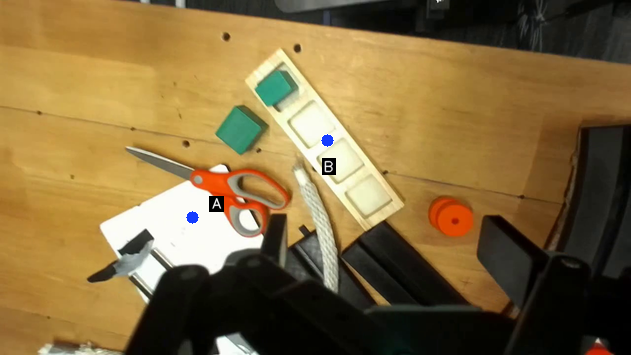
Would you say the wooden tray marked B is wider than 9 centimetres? No
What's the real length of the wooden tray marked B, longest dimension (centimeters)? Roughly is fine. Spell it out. Twenty-two centimetres
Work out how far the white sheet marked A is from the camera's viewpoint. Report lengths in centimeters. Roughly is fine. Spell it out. Forty-six centimetres
